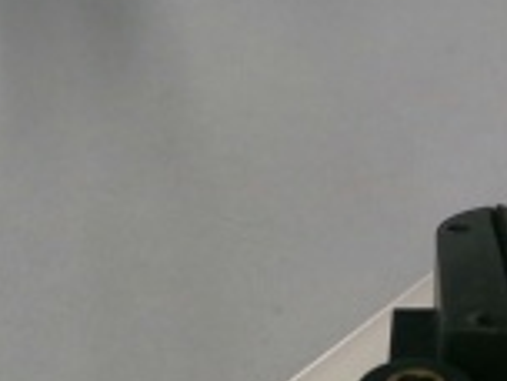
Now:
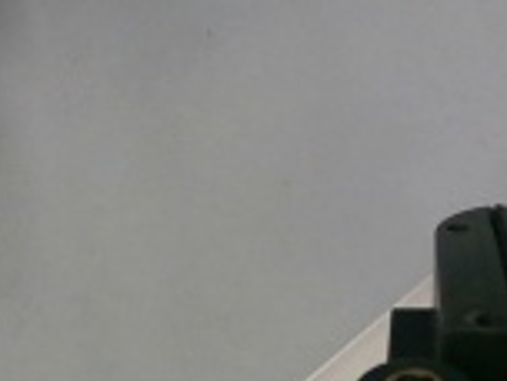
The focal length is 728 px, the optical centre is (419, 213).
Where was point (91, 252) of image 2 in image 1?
[249, 114]
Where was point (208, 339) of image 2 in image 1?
[373, 195]
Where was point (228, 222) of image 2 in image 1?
[390, 86]
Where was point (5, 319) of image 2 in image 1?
[162, 176]
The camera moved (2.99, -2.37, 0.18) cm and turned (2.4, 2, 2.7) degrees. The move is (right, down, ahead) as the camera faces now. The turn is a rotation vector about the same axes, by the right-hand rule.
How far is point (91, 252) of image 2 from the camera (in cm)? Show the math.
Same point in image 1: (249, 114)
Lens distortion: small
With the camera's turn undone = (249, 114) rotated by (-2.4, -2, -2.7) degrees = (219, 153)
Shift in x = 219 - 91 = 128 px
Pixels from centre = 219 - 419 = -200 px
Depth = (focal length * move right - pixels from centre * move ahead) / shift = (728 * 2.99 - (-200) * 0.18) / 128 = (2176.72 - (-36)) / 128 = 2212.72 / 128 = 17.3 cm
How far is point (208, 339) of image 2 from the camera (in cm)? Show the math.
Same point in image 1: (373, 195)
Lens distortion: small
With the camera's turn undone = (373, 195) rotated by (-2.4, -2, -2.7) degrees = (347, 228)
Shift in x = 347 - 208 = 139 px
Pixels from centre = 347 - 419 = -72 px
Depth = (focal length * move right - pixels from centre * move ahead) / shift = (728 * 2.99 - (-72) * 0.18) / 139 = (2176.72 - (-12.96)) / 139 = 2189.68 / 139 = 15.8 cm
